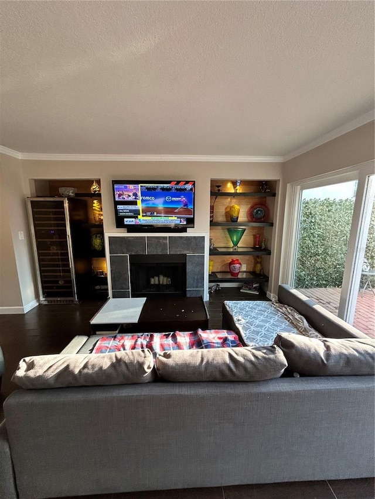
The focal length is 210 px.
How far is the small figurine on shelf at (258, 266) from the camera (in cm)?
422.7
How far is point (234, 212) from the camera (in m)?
3.85
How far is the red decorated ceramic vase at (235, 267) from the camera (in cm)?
400.4
